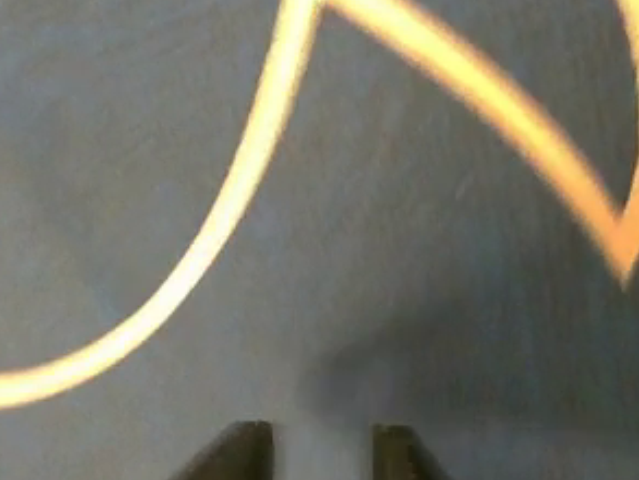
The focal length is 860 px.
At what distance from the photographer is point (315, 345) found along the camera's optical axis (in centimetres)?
15.0

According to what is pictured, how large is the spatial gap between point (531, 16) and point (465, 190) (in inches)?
1.04

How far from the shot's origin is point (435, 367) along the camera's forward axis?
0.466 ft

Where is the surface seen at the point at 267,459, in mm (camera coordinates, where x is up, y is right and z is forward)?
(-43, -10, 164)

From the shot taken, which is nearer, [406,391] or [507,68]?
[507,68]

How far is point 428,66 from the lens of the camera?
0.123m

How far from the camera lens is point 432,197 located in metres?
0.131

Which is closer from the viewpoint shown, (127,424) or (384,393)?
(384,393)

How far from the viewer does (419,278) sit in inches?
5.39

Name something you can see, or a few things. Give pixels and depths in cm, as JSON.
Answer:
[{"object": "mat", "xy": [73, 99], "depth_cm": 14.7}]

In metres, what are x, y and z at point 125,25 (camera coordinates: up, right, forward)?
(0.033, -0.030, 0.138)

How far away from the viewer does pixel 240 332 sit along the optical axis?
0.155 m

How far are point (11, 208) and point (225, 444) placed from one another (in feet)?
0.199

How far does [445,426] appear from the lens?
146mm

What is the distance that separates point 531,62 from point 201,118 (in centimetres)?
5.2

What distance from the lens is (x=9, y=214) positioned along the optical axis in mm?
162

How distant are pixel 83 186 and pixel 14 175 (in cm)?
1.4
